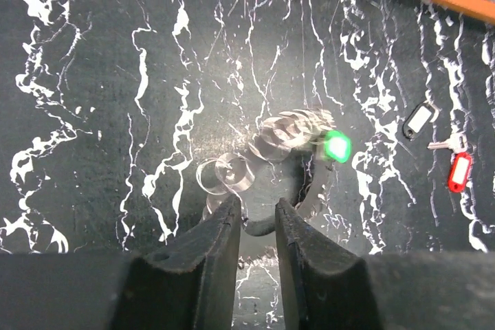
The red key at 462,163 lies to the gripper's right.
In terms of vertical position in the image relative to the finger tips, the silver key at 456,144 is further up.
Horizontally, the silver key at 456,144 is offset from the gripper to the right.
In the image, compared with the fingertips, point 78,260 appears lower.
